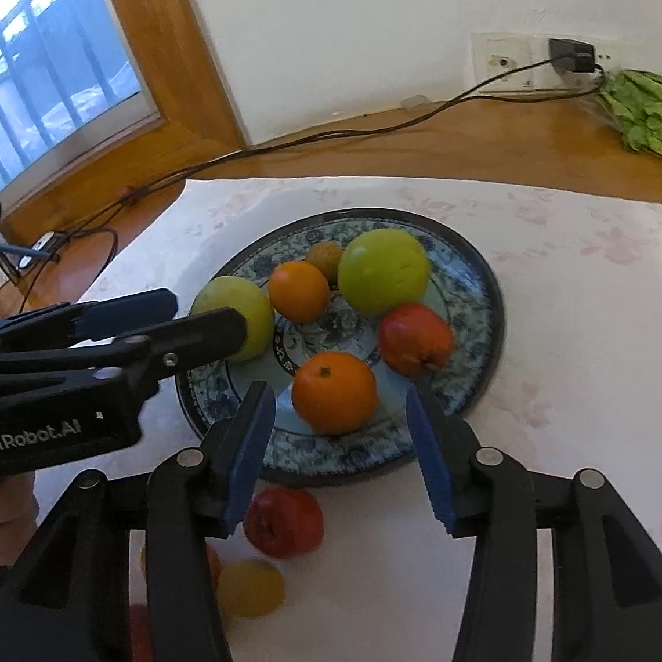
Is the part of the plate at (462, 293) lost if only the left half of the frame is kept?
yes
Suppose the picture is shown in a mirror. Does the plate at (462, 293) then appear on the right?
no
